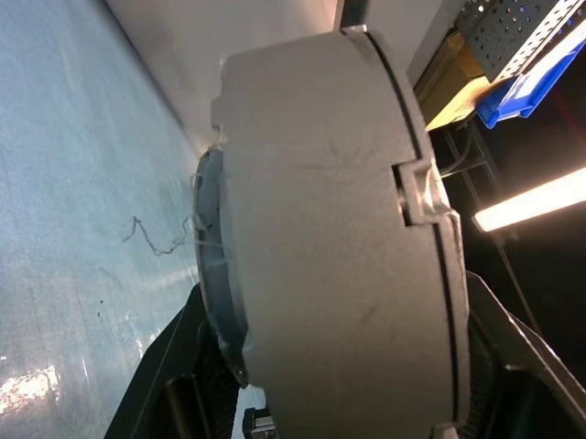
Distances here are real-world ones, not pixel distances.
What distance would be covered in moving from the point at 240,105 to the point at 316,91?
14mm

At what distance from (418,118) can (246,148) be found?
0.102ft

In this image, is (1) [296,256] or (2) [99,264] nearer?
(1) [296,256]

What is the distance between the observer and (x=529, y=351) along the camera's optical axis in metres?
0.062

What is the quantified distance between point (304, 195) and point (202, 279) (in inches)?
1.06

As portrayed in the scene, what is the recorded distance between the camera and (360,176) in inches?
2.38

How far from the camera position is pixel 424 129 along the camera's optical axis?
63 millimetres

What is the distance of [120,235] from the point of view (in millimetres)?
275

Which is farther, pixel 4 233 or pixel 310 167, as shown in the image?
pixel 4 233

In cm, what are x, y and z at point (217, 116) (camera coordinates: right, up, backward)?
(-1.4, 2.0, -6.8)

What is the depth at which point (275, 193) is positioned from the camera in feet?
0.200

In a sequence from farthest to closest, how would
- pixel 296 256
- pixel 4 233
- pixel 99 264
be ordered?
pixel 99 264 → pixel 4 233 → pixel 296 256

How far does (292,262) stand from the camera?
0.059 m

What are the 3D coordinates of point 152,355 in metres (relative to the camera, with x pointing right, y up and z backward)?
(-0.027, -0.025, -0.069)

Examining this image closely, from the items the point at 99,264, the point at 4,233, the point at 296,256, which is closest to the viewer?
the point at 296,256

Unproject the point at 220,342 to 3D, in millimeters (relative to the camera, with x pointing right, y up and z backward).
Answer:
(-14, -23, -71)

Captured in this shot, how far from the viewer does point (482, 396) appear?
0.210 ft

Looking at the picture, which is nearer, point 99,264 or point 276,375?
point 276,375

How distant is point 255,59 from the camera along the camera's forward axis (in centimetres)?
7.2

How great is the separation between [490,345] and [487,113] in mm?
954

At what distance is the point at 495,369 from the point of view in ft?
0.198

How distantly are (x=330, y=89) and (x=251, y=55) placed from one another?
0.79 inches
